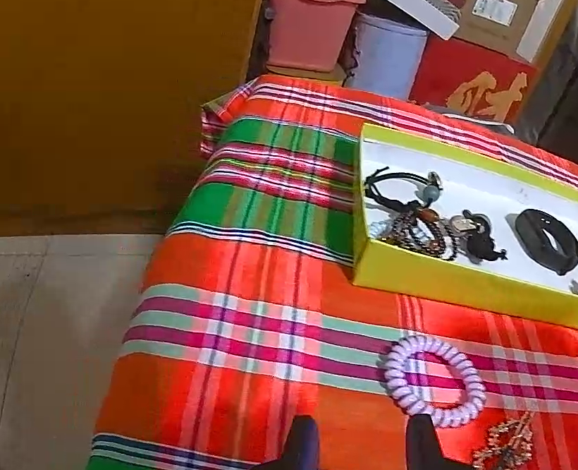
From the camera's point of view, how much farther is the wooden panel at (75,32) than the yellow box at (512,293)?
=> Estimated 38.7 centimetres.
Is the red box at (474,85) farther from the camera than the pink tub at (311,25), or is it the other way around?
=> That's the red box.
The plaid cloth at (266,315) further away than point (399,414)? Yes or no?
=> yes
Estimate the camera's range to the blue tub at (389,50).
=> Maybe 98.9 centimetres.
